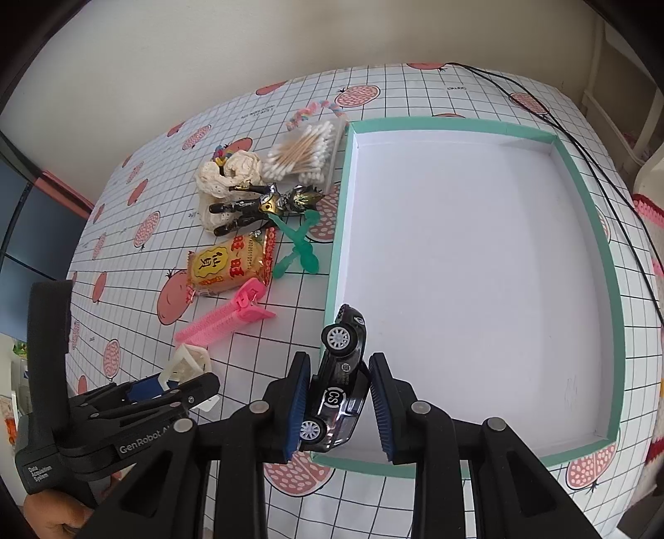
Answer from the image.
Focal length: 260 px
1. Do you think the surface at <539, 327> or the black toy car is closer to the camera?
the black toy car
